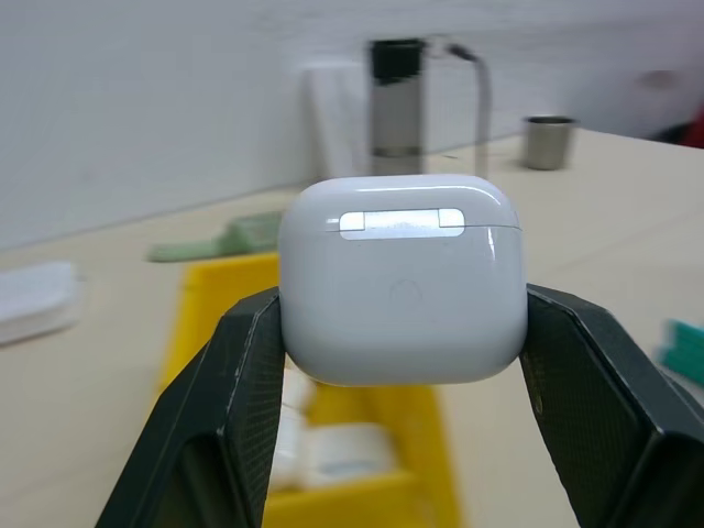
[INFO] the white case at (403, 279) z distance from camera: 8.8 cm
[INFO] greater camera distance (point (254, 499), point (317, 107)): Point (317, 107)
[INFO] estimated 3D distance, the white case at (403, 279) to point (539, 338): 3.0 cm
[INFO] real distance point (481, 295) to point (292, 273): 3.9 cm
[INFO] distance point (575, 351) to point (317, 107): 67.2 cm
